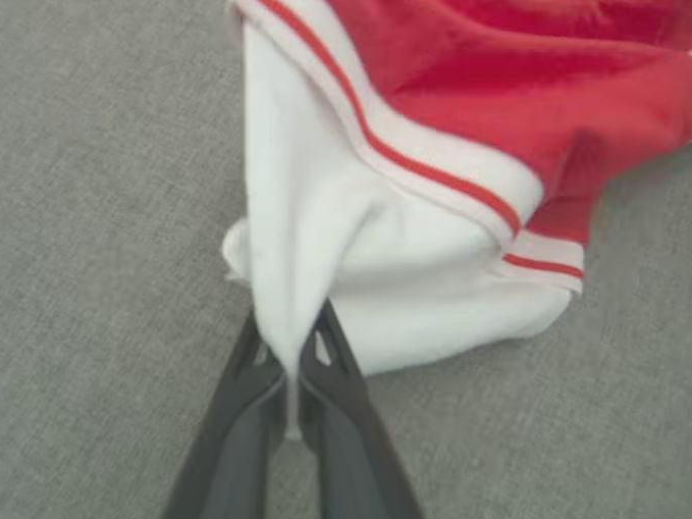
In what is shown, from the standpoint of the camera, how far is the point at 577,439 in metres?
0.17

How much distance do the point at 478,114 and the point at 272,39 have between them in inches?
2.49

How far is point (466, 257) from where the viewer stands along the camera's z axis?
129 mm

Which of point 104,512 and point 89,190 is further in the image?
point 89,190

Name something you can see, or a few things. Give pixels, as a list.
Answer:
- white sleeve (315, 224)

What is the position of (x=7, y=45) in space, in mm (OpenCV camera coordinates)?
(-151, -97, 202)

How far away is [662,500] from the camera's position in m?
0.17

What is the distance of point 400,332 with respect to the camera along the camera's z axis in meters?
0.12

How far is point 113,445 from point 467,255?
12.1 centimetres

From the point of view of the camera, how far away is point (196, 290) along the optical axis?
0.17 metres

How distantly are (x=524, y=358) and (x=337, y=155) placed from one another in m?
0.11

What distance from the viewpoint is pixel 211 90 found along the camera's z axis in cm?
19.9

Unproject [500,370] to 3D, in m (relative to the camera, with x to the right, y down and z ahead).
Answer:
(0.051, 0.038, 0.175)

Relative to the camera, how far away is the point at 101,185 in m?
0.18

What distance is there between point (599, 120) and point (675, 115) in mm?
32

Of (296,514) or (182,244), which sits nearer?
(296,514)

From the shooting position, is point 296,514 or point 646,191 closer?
point 296,514

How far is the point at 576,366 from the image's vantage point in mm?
181
